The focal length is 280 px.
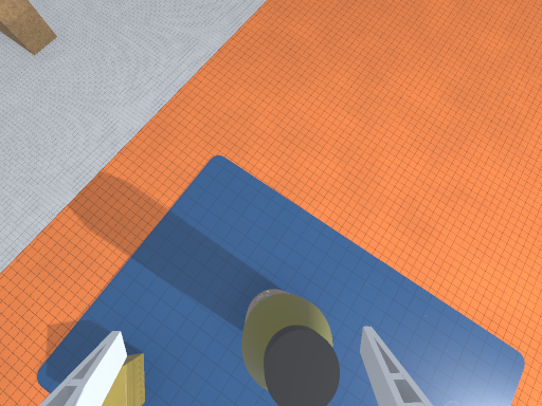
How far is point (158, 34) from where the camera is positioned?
1.49m

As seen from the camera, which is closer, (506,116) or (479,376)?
(479,376)

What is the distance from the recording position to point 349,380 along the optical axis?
0.26 metres

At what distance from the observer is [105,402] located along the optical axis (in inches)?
8.41

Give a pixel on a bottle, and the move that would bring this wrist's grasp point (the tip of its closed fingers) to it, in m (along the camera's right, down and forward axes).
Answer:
(291, 351), offset (0.018, 0.010, 0.012)

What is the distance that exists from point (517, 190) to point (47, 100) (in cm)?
177.3

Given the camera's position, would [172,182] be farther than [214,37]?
No

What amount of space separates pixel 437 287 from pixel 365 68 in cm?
27.3

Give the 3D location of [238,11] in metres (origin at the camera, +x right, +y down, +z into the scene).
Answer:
(-0.180, -1.074, 1.567)

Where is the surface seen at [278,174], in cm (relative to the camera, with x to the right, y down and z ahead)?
(0.9, -3.1, 31.3)

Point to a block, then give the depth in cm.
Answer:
(128, 384), 22.1 cm

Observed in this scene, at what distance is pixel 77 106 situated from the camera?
4.439 ft

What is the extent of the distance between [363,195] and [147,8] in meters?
1.79

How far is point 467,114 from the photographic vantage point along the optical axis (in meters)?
0.35

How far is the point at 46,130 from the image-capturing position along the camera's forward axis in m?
1.31

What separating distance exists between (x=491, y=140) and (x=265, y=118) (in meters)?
0.28

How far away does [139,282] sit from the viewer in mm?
273

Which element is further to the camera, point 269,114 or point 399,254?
point 269,114

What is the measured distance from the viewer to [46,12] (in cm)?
148.8
